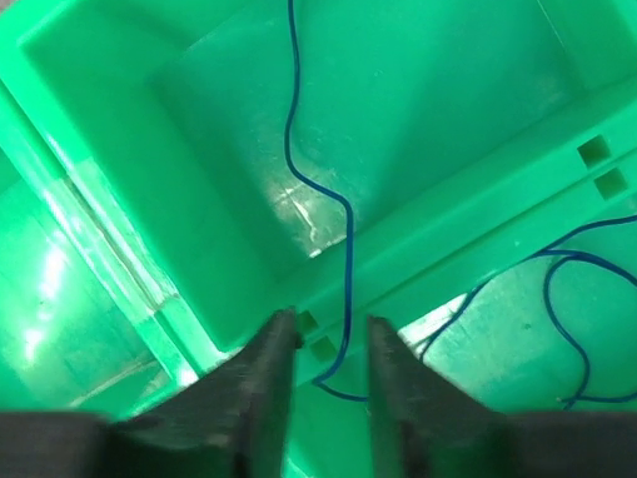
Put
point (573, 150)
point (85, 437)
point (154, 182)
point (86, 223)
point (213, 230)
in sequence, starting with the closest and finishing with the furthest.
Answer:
point (85, 437)
point (573, 150)
point (86, 223)
point (154, 182)
point (213, 230)

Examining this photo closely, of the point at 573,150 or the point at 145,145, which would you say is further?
the point at 145,145

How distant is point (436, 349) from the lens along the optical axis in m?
0.229

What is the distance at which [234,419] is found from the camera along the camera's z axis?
2.96 inches

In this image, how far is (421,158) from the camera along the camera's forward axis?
0.216 meters

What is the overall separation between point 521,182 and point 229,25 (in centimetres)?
13.5

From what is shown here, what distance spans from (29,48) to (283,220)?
0.359ft

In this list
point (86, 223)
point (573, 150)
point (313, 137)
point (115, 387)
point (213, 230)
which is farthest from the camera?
point (115, 387)

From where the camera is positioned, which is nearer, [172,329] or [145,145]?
[172,329]

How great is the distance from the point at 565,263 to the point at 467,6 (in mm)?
107

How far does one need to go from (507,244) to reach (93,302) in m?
0.188

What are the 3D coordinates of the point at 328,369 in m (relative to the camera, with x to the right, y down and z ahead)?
(0.003, 0.038, 0.157)

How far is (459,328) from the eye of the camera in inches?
8.91

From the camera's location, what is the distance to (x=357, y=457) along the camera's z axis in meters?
0.193

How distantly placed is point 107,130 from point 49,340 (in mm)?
134

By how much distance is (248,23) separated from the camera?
21.6 centimetres

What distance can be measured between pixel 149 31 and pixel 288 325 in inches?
4.59

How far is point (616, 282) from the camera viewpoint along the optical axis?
21.4 centimetres

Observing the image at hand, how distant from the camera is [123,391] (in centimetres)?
25.4

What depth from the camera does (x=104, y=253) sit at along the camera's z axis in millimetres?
158

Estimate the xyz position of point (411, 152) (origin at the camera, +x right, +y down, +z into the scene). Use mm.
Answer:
(37, -35, 217)

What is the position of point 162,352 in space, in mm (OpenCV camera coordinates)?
(-47, 34, 163)

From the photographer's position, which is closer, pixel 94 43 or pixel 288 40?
pixel 94 43
